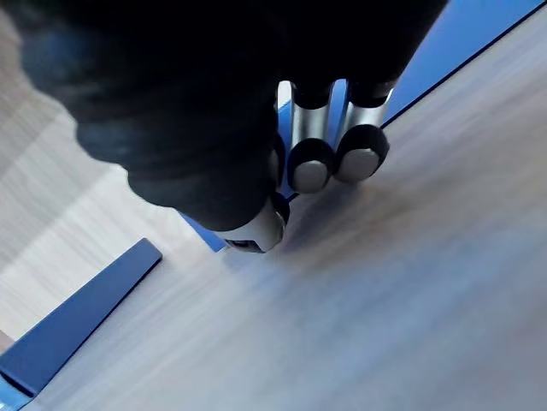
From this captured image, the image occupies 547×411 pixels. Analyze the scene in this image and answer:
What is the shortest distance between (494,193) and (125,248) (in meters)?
0.436

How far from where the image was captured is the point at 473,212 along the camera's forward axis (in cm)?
6.0

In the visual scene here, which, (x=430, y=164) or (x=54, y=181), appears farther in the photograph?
(x=54, y=181)

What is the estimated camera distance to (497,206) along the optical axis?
5.7 cm

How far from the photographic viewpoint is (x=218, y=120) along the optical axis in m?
0.051

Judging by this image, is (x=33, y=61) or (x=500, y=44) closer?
(x=33, y=61)

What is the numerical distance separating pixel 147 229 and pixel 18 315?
0.288 m

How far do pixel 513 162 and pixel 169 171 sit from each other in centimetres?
8.6

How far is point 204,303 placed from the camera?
135 millimetres

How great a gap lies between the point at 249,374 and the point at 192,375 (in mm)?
28

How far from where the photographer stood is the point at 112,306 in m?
0.261

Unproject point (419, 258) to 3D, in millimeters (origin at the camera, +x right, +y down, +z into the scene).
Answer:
(36, 10, 60)

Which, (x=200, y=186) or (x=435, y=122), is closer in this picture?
(x=200, y=186)

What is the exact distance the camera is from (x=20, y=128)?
1.107 ft

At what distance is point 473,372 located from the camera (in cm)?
3.7

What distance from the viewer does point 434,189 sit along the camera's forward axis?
0.256 ft

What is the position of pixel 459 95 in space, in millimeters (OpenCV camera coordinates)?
(100, -63, 132)

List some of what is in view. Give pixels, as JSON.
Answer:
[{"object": "blue flat folder", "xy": [479, 22]}]
